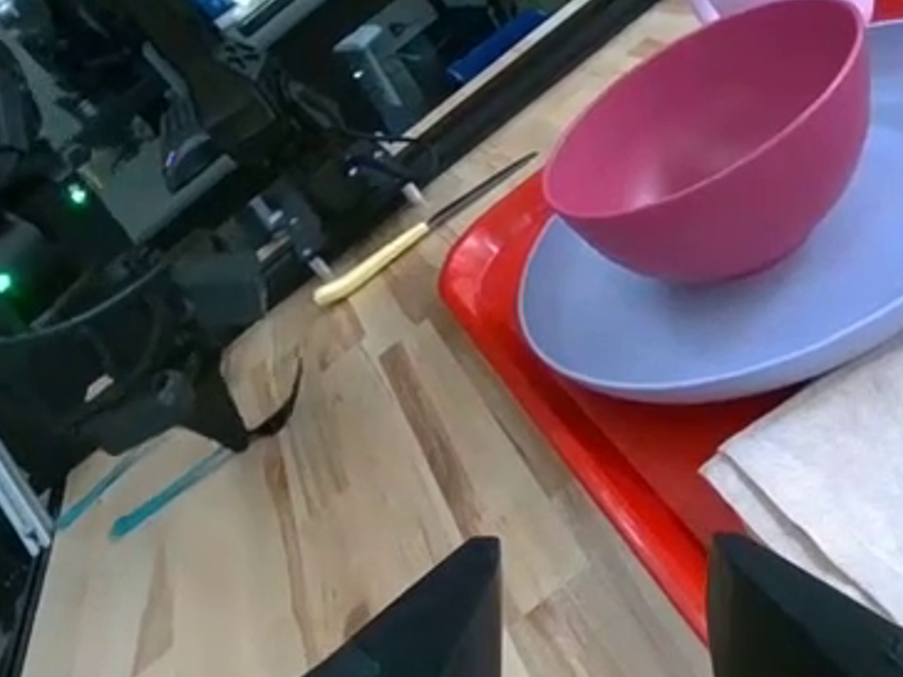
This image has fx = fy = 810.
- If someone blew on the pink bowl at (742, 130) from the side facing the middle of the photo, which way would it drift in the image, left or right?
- right
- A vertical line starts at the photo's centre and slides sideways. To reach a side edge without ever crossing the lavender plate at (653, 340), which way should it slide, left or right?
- left
